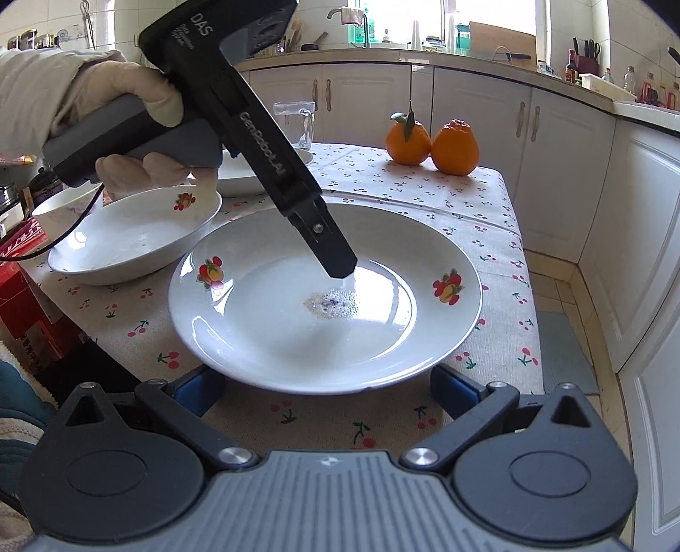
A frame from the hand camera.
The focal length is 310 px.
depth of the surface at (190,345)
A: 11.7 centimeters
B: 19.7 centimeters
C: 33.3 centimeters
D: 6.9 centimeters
A: 11.7 centimeters
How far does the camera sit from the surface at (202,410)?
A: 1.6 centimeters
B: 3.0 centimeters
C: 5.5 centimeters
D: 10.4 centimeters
D: 10.4 centimeters
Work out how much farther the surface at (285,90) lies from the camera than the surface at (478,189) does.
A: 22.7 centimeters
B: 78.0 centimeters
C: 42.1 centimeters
B: 78.0 centimeters
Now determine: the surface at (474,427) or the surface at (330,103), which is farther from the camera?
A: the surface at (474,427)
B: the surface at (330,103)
B: the surface at (330,103)
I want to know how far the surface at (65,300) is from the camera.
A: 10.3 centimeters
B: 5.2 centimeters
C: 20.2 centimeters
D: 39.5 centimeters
C: 20.2 centimeters
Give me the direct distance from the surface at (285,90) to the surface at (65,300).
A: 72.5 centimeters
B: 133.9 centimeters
B: 133.9 centimeters
